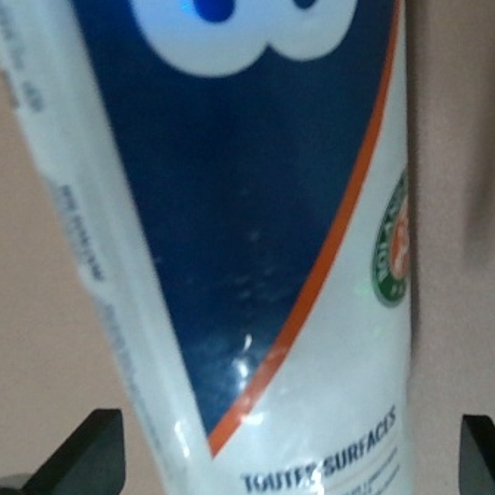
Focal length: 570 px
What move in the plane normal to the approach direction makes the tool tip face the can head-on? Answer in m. left by 0.007 m, up by 0.096 m
